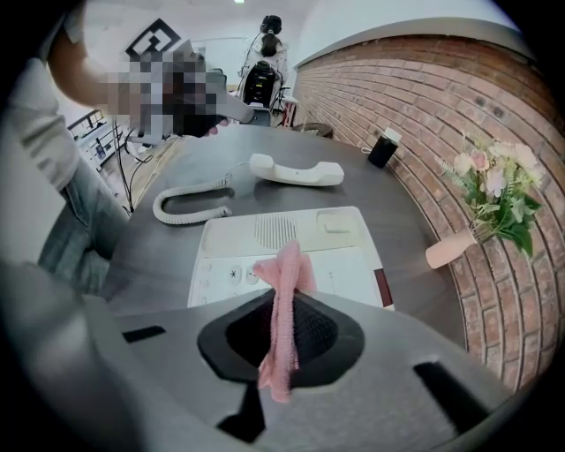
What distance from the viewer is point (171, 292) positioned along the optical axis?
0.125m

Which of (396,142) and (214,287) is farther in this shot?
(396,142)

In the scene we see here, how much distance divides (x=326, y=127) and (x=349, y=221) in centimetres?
121.8

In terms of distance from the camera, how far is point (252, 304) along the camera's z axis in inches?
3.03

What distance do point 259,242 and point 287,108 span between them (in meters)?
2.255

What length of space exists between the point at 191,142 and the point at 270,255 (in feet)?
1.466

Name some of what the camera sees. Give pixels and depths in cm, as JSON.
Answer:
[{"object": "phone", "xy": [264, 237], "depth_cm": 14.9}, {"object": "cloth", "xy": [285, 264], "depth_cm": 10.9}]

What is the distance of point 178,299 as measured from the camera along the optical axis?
123 millimetres

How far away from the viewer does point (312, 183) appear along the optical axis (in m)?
0.276

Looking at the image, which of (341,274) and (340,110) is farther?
(340,110)

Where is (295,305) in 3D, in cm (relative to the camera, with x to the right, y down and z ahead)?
(0.9, 6.4, 9.2)

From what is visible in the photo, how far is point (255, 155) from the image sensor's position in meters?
0.245

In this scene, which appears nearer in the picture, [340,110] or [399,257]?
[399,257]

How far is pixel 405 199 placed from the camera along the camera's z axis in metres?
0.368

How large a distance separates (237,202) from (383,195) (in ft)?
1.316

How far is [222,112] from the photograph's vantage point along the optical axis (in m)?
0.133

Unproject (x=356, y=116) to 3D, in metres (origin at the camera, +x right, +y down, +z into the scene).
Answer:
(0.490, -0.707, 0.686)

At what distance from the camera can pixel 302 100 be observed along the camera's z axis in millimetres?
1913
